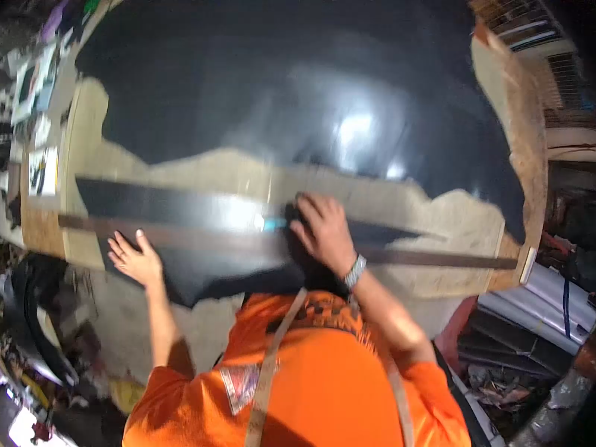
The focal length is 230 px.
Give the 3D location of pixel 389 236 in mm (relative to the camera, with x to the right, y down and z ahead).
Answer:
(235, 32, 552)

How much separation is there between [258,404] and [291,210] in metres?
0.39

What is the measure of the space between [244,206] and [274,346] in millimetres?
314

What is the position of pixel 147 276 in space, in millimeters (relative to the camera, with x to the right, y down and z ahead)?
(-339, 118, 428)

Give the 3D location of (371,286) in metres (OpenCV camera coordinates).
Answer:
(0.134, 0.112, 0.389)

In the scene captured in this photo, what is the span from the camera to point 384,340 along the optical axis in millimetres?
344

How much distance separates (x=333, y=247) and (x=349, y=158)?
20.6 centimetres

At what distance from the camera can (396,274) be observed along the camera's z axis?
579 millimetres

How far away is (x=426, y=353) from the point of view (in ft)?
1.00

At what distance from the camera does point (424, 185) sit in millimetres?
526

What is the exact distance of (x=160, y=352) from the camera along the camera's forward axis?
0.34m

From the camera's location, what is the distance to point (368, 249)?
1.802ft

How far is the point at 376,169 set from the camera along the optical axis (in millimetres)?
497

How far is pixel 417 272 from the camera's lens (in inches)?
23.19

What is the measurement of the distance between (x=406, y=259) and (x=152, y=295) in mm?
644

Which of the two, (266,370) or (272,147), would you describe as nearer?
(266,370)

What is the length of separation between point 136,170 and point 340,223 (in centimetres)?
48.2

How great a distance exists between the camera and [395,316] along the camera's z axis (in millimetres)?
359

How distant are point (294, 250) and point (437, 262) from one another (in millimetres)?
440
